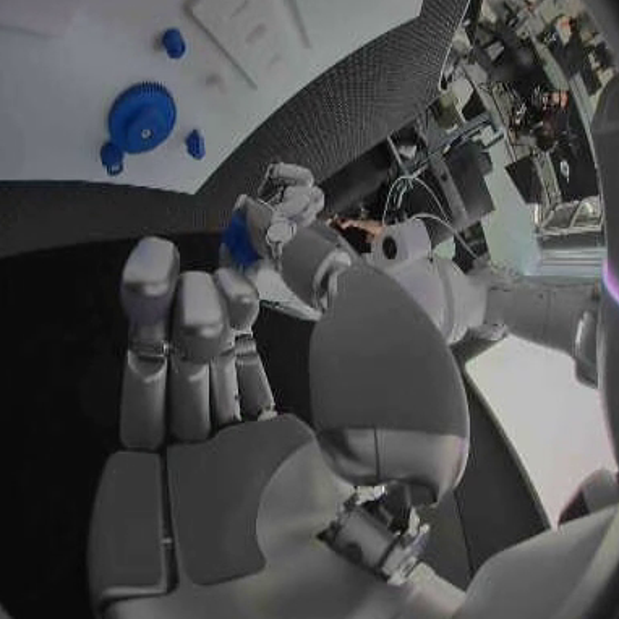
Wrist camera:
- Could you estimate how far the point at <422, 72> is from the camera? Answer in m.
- 0.294m.
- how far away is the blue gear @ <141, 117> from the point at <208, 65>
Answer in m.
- 0.067m.
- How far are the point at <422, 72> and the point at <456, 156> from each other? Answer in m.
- 1.061m.
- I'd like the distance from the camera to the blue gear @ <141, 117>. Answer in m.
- 0.110m.
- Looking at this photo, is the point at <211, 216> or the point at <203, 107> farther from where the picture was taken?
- The point at <211, 216>.
